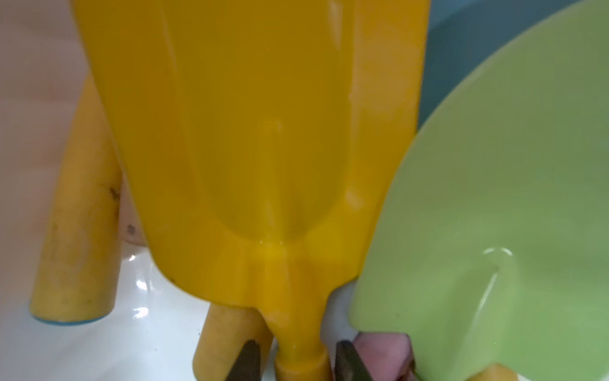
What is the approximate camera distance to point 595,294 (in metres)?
0.072

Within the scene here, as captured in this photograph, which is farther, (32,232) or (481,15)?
(32,232)

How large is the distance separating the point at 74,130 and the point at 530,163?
0.128 metres

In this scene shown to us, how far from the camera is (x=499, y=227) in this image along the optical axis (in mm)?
71

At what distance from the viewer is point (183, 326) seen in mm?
137

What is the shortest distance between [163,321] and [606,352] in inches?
6.08

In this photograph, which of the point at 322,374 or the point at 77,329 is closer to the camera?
the point at 322,374

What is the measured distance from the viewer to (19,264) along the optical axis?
0.329ft

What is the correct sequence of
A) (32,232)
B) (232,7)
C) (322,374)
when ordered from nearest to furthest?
(232,7) → (322,374) → (32,232)

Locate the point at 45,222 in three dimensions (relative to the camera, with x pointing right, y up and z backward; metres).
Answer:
(-0.095, -0.011, -0.107)

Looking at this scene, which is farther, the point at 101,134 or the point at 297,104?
the point at 101,134

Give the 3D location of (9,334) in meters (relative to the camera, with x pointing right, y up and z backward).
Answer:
(-0.099, -0.045, -0.099)

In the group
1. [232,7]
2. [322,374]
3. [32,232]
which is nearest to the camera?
[232,7]

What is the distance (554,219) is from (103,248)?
0.127 m

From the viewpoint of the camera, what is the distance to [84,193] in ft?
0.314

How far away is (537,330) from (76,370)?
16.2cm

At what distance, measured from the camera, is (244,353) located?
0.085 m

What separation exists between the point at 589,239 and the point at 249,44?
8.1cm

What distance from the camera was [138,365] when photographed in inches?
5.58

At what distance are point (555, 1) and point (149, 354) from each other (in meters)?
0.183

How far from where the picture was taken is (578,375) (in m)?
0.084

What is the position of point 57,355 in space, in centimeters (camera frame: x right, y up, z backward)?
(-9.6, -6.0, -11.4)

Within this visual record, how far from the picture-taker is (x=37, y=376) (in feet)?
0.354
